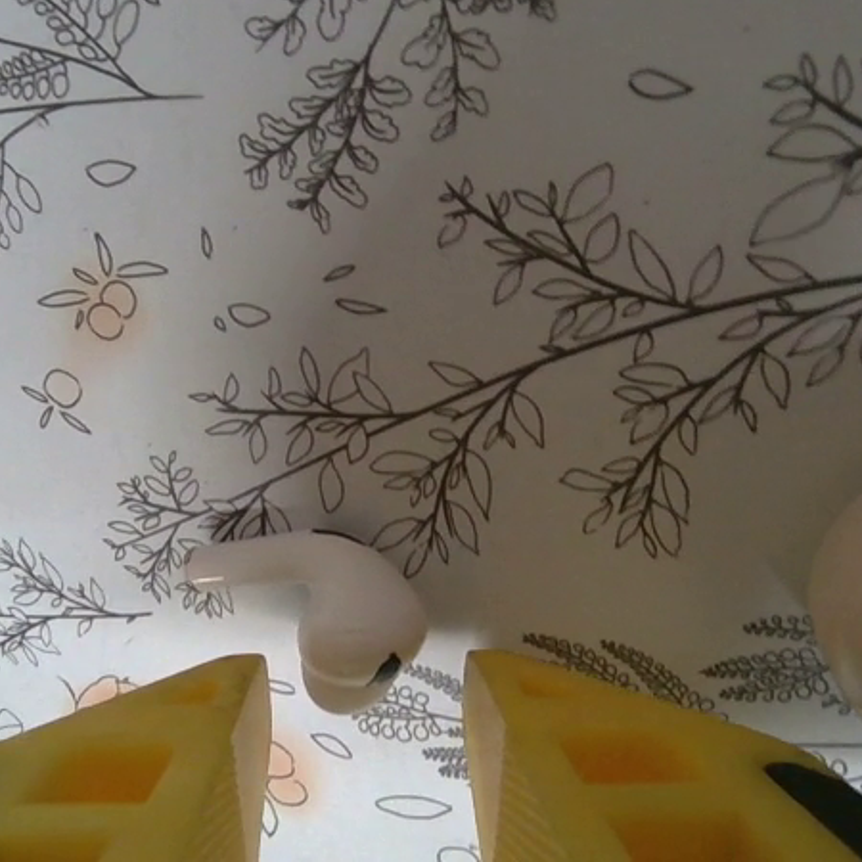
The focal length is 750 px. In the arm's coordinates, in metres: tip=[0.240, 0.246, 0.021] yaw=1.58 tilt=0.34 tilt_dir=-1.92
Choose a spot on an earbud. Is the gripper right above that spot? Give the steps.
Earbud: at (362, 617)
Where the gripper would land: (367, 686)
Gap right in the image ≈ 0.000 m
Gap up in the image ≈ 0.009 m
Image right, in the arm's axes = (cos(yaw), sin(yaw)) = (cos(1.58), sin(1.58)) = (-0.009, 1.000)
Image up, in the arm's axes = (-sin(yaw), cos(yaw)) = (-1.000, -0.009)
Move = gap right × image right + gap up × image up = 0.000 × (-0.009, 1.000) + 0.009 × (-1.000, -0.009) = (-0.009, 0.000) m
Goal = tip + move = (0.240, 0.246) + (-0.009, 0.000) = (0.231, 0.246) m
Distance to move = √((-0.009)² + 0.000²) = 0.009 m
Lined up (within 0.02 m)? 0.009 < 0.02, so yes
